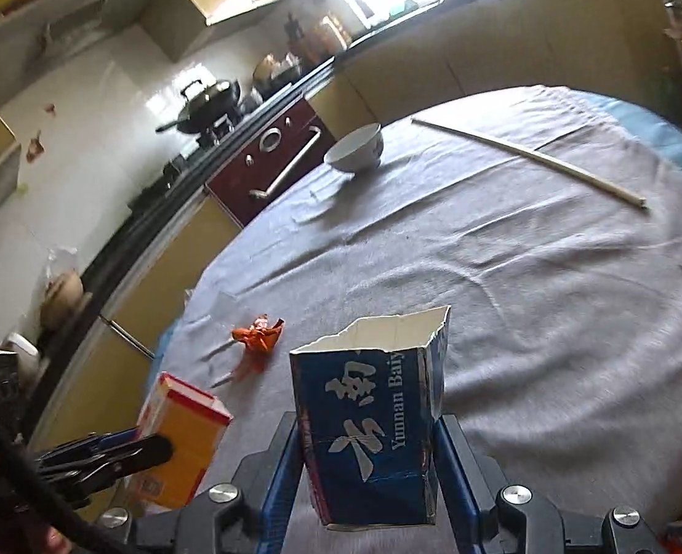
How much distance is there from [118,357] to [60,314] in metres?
0.389

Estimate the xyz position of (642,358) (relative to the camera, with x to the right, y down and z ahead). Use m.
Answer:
(0.188, 0.045, 0.177)

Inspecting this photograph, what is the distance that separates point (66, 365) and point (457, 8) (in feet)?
5.443

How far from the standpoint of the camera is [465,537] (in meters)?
0.066

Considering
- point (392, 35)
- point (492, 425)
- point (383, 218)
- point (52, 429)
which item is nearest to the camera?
point (492, 425)

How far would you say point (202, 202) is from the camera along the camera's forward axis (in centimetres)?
92.4

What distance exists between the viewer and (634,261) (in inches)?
9.00

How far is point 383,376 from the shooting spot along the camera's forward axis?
0.332 feet

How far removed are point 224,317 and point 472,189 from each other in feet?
1.346

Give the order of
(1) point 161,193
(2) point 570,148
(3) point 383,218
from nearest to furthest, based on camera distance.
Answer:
(2) point 570,148
(3) point 383,218
(1) point 161,193

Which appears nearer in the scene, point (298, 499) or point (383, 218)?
point (298, 499)

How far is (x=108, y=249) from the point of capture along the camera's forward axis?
1194mm

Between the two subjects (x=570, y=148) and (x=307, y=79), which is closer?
(x=570, y=148)

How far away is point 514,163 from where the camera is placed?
41.5 cm

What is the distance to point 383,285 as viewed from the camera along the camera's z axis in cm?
39.5

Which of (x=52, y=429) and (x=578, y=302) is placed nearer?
(x=578, y=302)

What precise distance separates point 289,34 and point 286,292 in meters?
1.981

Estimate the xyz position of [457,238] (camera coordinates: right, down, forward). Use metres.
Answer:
(0.119, -0.041, 0.377)

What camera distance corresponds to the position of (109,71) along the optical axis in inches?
49.02

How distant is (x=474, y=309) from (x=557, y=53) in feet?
4.561

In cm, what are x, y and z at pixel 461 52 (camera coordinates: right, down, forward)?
(45.8, -92.0, 127.6)

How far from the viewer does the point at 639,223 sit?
0.810 feet

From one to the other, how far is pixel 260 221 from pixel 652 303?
2.468ft
